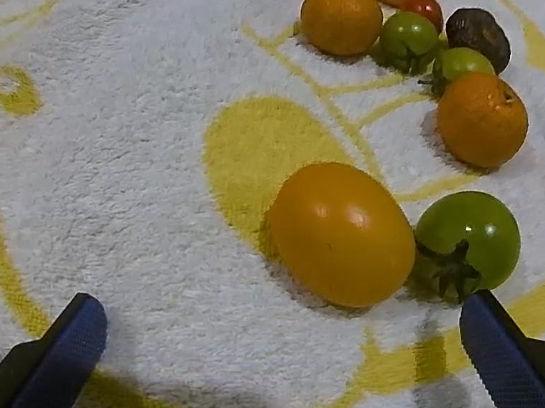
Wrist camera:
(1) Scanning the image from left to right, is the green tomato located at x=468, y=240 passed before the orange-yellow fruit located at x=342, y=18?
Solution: no
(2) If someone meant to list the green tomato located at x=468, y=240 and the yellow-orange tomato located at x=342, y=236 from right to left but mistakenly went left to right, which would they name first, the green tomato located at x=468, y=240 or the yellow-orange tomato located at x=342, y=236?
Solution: the yellow-orange tomato
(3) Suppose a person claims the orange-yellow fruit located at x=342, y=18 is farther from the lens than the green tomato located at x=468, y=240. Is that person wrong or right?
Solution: right
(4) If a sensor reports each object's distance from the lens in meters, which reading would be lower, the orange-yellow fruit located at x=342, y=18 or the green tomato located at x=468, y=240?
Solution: the green tomato
